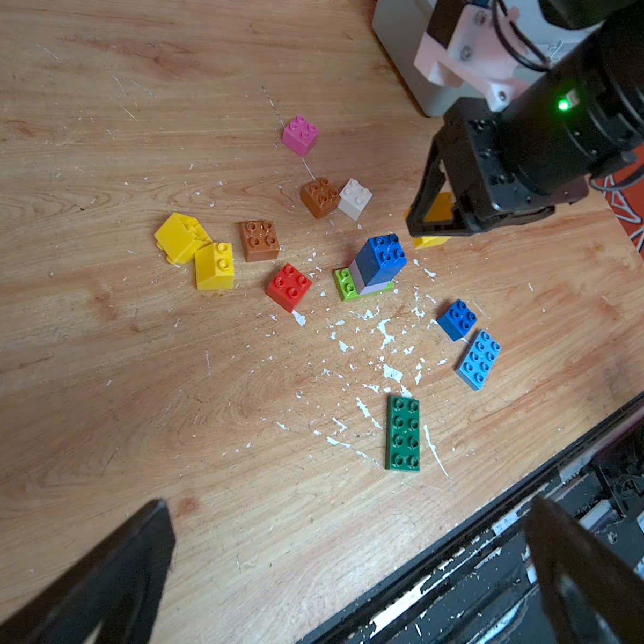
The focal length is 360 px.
How far in front of the end effector tip, along its axis, is the blue brick at pixel <475, 370>? Answer in mm. Return JSON.

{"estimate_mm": 269}

how far sideways is the blue brick at pixel <475, 370> from the tool tip
Answer in mm. Return JSON. Use signs: + is right.

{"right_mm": 145}

left or right of the jaws: the pink brick at pixel <299, 132>
Return JSON.

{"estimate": "left"}

